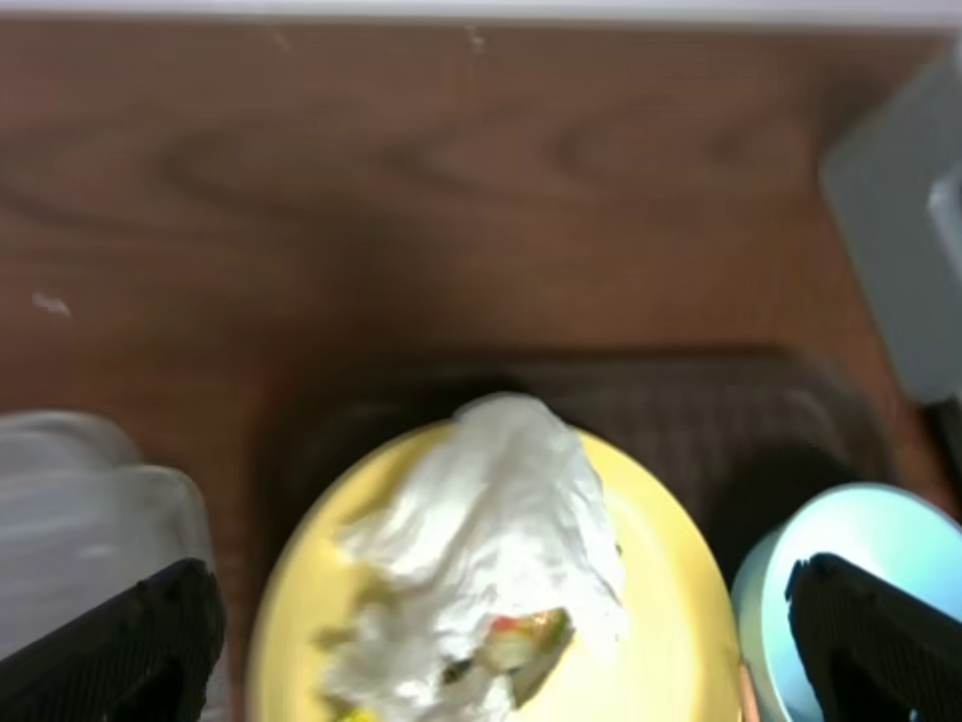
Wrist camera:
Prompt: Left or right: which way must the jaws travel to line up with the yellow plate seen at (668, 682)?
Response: right

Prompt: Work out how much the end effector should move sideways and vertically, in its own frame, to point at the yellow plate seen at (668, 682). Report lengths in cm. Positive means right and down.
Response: (6.9, 16.4)

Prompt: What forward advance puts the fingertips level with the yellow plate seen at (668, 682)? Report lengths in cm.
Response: 11.1

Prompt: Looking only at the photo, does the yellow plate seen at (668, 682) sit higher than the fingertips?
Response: no

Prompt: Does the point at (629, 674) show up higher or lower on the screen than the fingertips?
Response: lower

